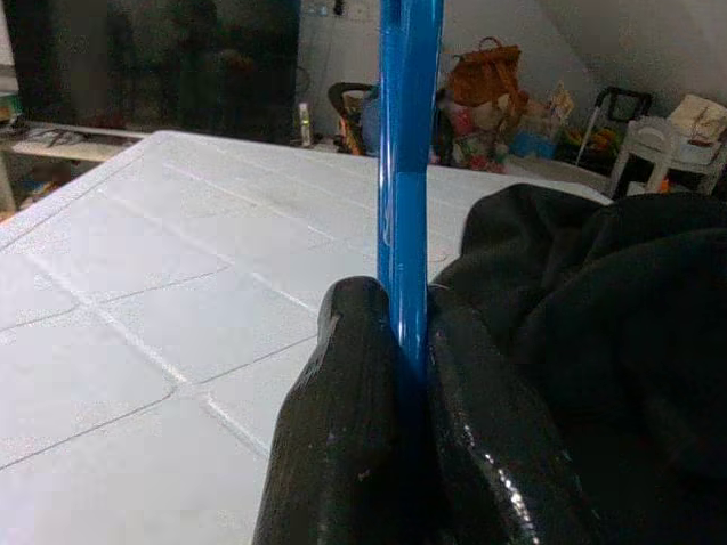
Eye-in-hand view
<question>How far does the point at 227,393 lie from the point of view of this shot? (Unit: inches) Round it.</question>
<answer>10 inches.</answer>
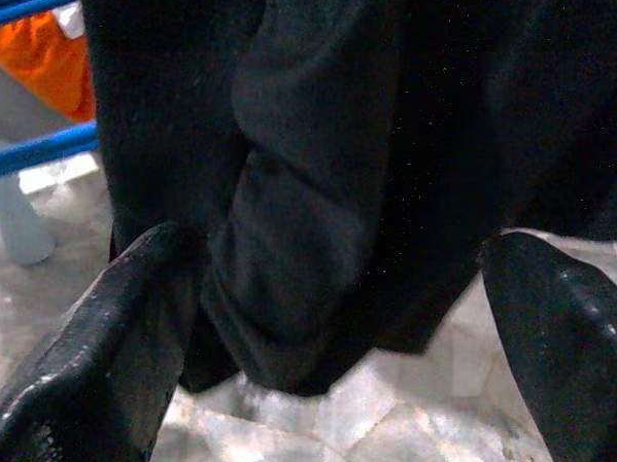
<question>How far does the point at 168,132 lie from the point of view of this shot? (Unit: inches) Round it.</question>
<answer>4 inches.</answer>
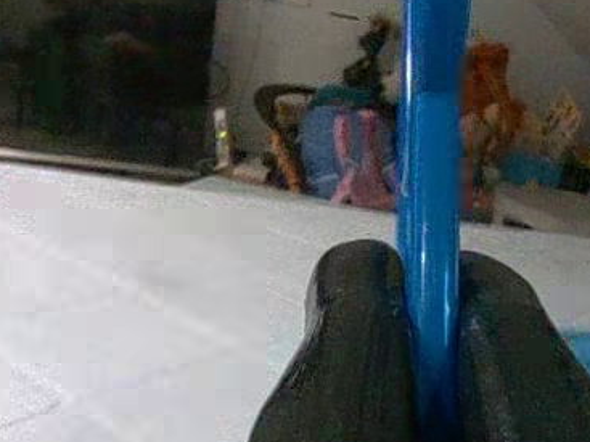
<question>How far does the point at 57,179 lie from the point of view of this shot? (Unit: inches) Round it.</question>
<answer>30 inches.</answer>
